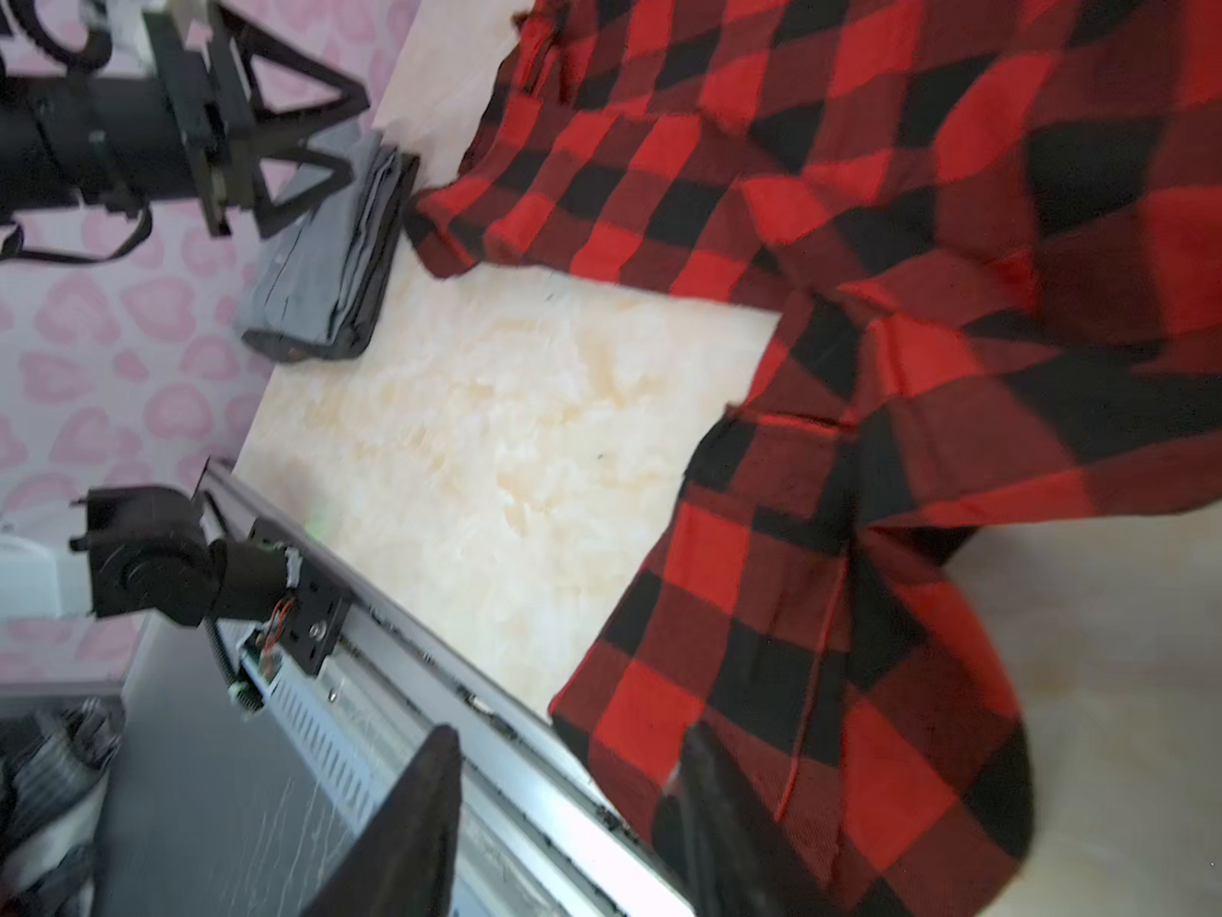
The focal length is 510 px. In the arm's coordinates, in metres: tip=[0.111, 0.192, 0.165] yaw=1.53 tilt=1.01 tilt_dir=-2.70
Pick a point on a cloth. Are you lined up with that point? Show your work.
Cloth: pixel (826, 636)
Spot straight below the gripper: (777, 710)
Offset right in the picture ≈ 0.023 m
Offset up in the picture ≈ 0.026 m
Picture right, in the arm's axes = (cos(yaw), sin(yaw)) = (cos(1.53), sin(1.53)) = (0.041, 0.999)
Picture up, in the arm's axes = (-sin(yaw), cos(yaw)) = (-0.999, 0.041)
Move = offset right × picture right + offset up × picture up = 0.023 × (0.041, 0.999) + 0.026 × (-0.999, 0.041) = (-0.025, 0.024) m
Target = tip + move = (0.111, 0.192) + (-0.025, 0.024) = (0.086, 0.216) m
Distance to move = √((-0.025)² + 0.024²) = 0.035 m
Lined up (within 0.02 m)? 0.035 ≥ 0.02, so no
